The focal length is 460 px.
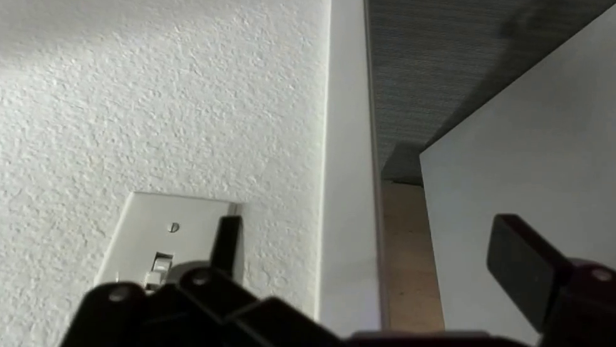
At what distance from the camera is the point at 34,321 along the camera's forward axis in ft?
0.755

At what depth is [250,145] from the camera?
333 millimetres

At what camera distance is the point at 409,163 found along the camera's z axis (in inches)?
58.29

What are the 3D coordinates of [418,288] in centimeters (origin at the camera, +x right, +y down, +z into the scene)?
(31.5, 33.0, 132.5)

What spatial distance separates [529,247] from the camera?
14.0cm

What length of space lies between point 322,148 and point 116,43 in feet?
0.689

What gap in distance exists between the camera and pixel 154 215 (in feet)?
0.910

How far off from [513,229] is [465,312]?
1.124 m

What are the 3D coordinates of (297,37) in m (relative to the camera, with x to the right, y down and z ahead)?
(-0.010, -0.126, 0.430)

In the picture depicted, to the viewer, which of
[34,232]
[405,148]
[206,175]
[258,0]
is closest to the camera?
[34,232]

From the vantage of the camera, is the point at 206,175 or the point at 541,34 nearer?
the point at 206,175

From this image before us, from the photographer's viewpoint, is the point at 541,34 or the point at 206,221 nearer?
the point at 206,221

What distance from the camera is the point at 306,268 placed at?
270mm

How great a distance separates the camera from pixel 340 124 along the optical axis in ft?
1.136

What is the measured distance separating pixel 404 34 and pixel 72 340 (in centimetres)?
114.9

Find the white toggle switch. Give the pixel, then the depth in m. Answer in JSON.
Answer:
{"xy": [158, 270], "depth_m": 0.253}

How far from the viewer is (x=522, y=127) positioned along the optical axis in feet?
3.769

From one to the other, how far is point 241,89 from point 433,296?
3.626 feet
